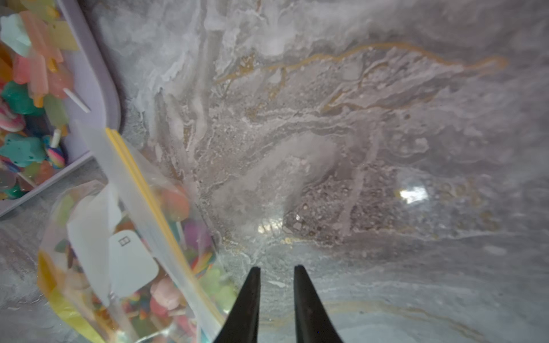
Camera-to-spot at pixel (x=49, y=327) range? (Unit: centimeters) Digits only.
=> 29.4
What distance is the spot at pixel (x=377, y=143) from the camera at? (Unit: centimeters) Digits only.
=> 8.6
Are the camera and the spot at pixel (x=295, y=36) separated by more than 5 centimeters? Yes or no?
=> Yes.
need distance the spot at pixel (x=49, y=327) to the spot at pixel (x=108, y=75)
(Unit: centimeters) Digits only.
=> 40.9
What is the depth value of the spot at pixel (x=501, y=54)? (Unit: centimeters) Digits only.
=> 6.7
